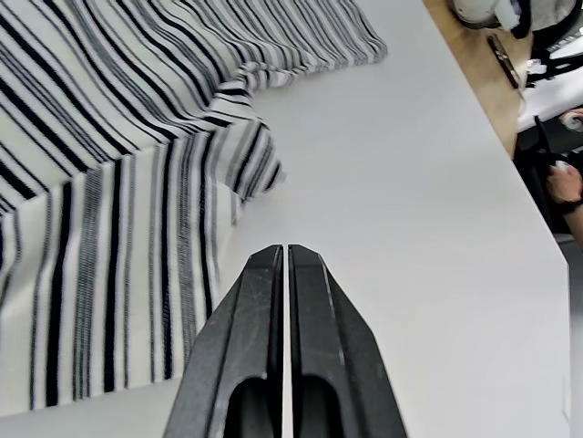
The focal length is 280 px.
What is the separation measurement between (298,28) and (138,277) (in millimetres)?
239

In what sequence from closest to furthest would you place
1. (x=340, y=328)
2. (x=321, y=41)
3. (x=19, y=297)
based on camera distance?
1. (x=340, y=328)
2. (x=19, y=297)
3. (x=321, y=41)

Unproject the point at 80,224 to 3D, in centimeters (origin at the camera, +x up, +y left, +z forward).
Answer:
(0.4, 8.6, 11.4)

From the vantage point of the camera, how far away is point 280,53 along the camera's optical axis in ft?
0.682

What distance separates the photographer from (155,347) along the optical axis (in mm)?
116

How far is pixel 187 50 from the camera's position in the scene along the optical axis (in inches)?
6.31

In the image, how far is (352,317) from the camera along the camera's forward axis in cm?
6.5

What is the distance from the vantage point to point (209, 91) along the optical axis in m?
0.158

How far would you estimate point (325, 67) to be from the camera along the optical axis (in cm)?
24.4

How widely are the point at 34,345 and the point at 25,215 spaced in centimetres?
4.8

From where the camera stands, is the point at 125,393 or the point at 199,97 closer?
the point at 125,393

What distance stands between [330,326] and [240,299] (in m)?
0.023

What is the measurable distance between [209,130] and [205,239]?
58 mm

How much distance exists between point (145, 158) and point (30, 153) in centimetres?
4.2

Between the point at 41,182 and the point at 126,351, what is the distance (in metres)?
0.075

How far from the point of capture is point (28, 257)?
10.2 centimetres

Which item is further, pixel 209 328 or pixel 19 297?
pixel 19 297

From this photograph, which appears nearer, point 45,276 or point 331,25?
point 45,276

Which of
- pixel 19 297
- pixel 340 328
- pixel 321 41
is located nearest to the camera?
pixel 340 328

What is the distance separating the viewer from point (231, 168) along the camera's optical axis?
0.147 meters

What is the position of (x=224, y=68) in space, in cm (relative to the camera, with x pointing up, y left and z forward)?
(10.1, 4.0, 16.8)

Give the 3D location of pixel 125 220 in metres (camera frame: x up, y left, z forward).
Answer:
(0.006, 0.072, 0.122)

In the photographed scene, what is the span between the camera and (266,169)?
6.10 inches
